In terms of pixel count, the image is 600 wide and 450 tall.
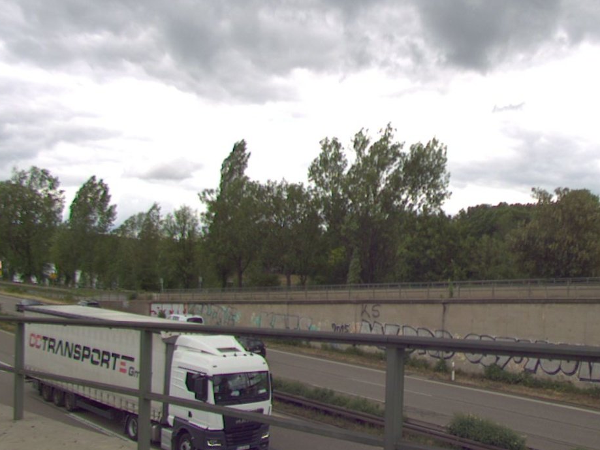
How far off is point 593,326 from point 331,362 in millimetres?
18590

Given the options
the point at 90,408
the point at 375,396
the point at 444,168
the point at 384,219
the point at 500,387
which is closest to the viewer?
the point at 90,408

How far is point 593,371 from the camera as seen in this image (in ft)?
108

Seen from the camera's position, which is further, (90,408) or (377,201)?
(377,201)

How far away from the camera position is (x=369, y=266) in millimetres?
69191

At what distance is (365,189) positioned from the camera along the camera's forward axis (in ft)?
207

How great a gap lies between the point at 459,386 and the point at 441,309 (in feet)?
19.6

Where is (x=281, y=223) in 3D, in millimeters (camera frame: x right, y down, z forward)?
(-1700, -115, 67037)

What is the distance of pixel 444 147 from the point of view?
6588cm

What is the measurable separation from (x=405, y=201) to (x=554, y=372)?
3151 cm

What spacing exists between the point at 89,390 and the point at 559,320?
2406cm

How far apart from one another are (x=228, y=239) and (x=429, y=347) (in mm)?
32894

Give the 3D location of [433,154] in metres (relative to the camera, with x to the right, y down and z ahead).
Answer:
(13.64, -7.07, 66.05)

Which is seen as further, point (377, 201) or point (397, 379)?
point (377, 201)

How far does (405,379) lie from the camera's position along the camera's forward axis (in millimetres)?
38598

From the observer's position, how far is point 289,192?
70.3m

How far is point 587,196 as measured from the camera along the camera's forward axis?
4529cm

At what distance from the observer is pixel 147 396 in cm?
2323

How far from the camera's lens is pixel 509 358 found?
3688cm

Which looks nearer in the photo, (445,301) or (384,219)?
(445,301)

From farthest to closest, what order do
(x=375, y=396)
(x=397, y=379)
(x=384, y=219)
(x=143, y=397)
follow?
(x=384, y=219) → (x=397, y=379) → (x=375, y=396) → (x=143, y=397)

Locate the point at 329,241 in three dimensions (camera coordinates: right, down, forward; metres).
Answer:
(3.04, 1.65, 65.45)

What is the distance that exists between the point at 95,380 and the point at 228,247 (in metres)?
42.8
